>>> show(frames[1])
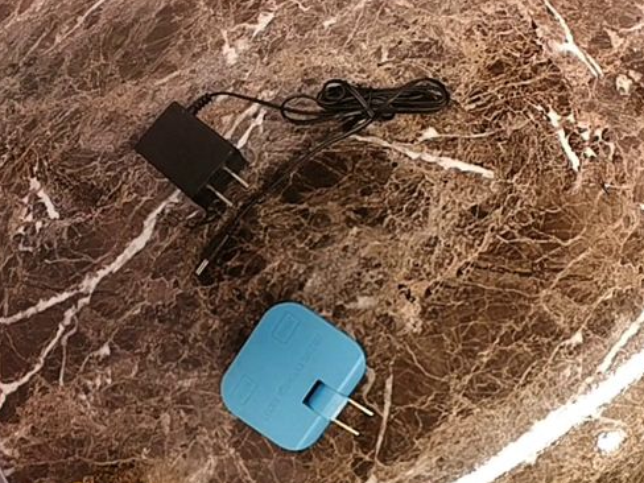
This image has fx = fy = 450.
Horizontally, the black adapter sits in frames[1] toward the left.
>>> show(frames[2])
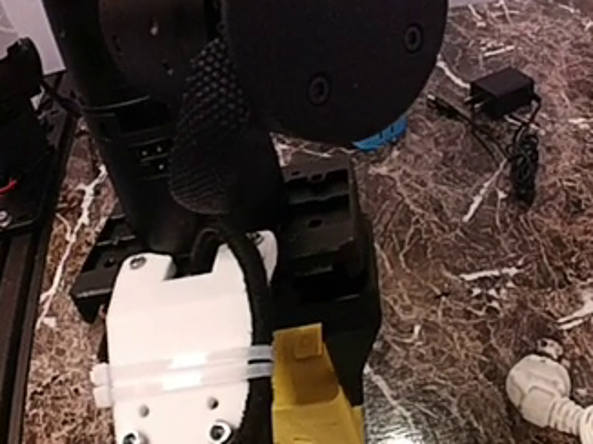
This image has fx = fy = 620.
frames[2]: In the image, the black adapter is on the right.
